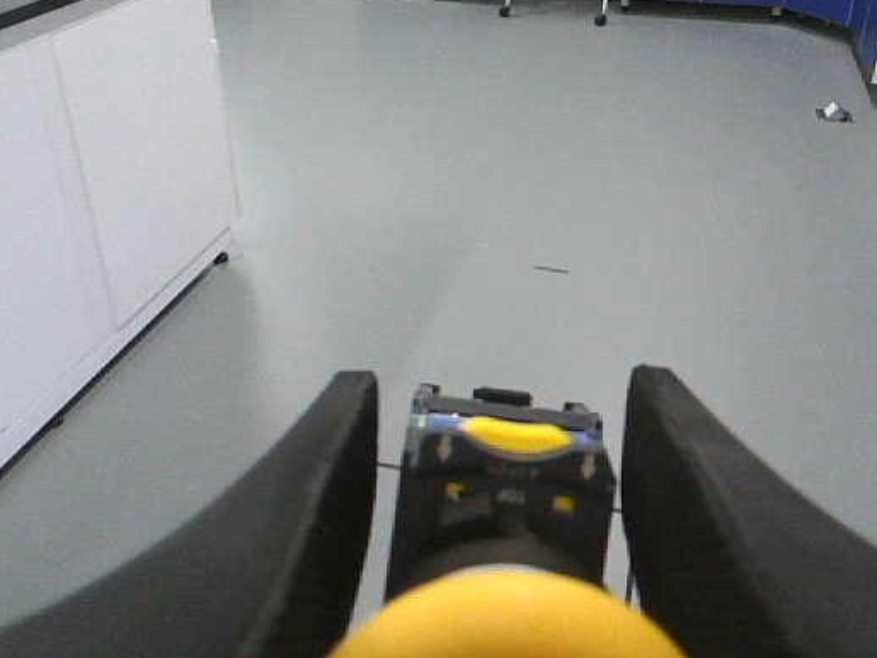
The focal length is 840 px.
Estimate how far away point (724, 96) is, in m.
3.258
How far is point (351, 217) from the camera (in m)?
2.341
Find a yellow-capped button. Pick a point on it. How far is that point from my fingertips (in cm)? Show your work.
Where the fingertips would meet: at (500, 432), depth: about 12.0 cm
Yellow-capped button: at (520, 437), depth: about 11.0 cm
Ahead = object depth - fingertip depth = 11.0 - 12.0 = -1.0 cm
Right of the fingertips: about 0.3 cm
Down from the fingertips: about -0.2 cm
Total distance = sqrt(ahead^2 + right^2 + down^2) = sqrt((-1.0)^2 + 0.3^2 + (-0.2)^2) = 1.1 cm
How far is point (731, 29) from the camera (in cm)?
409.3
